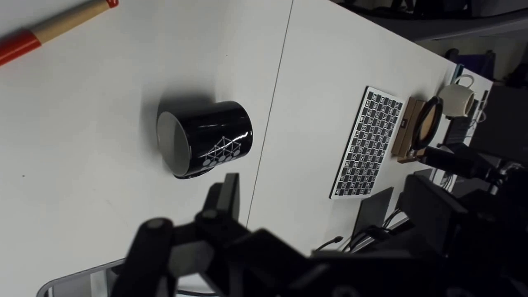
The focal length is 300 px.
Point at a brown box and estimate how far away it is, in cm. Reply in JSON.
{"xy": [406, 128], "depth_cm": 91.8}
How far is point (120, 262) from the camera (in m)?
0.410
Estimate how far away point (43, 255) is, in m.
0.341
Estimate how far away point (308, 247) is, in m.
0.782
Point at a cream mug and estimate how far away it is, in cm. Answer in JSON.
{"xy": [456, 99], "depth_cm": 103.7}
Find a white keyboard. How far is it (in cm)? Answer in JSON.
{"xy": [367, 144], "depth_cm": 80.5}
